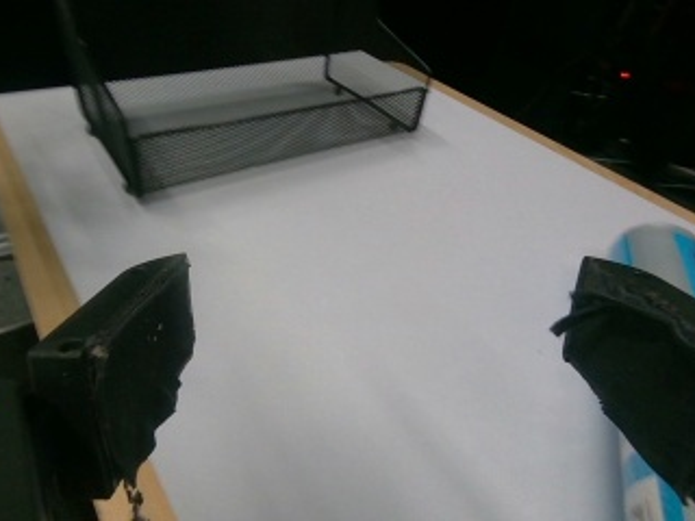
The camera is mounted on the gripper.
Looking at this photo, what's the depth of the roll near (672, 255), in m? 0.308 metres
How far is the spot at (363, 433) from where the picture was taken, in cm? 25.0 centimetres
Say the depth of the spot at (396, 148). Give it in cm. 50.1 centimetres
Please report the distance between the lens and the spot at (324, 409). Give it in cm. 25.7 centimetres
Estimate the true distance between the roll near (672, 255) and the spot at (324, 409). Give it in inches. 9.5 inches
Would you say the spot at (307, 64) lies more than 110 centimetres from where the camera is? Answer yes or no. no
